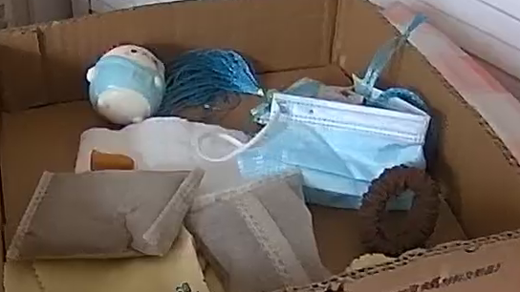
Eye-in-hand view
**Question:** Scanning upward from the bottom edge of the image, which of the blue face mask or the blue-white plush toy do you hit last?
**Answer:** The blue-white plush toy

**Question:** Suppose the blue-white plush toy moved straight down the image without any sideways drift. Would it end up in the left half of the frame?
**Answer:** Yes

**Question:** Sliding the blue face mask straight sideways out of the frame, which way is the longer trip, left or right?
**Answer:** Left

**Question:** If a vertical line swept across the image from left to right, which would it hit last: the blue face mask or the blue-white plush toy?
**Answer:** The blue face mask

